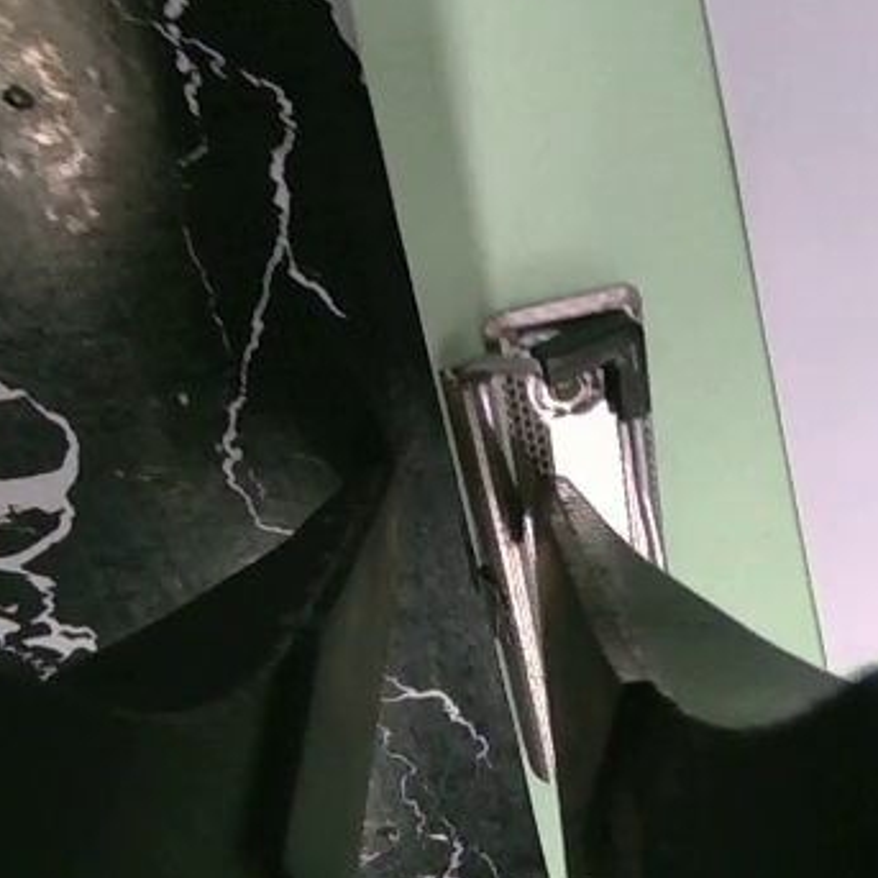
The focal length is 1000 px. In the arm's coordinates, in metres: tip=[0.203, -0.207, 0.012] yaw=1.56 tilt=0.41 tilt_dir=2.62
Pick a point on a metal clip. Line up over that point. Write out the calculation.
Metal clip: pixel (556, 395)
Where the gripper would land: (459, 497)
Error right in the image ≈ 0.013 m
Error up in the image ≈ 0.019 m
Image right, in the arm's axes = (cos(yaw), sin(yaw)) = (cos(1.56), sin(1.56)) = (0.011, 1.000)
Image up, in the arm's axes = (-sin(yaw), cos(yaw)) = (-1.000, 0.011)
Move = error right × image right + error up × image up = 0.013 × (0.011, 1.000) + 0.019 × (-1.000, 0.011) = (-0.019, 0.013) m
Target = tip + move = (0.203, -0.207) + (-0.019, 0.013) = (0.184, -0.194) m
Length of the move = √((-0.019)² + 0.013²) = 0.023 m
Lined up already (within 0.02 m)? 0.023 ≥ 0.02, so no
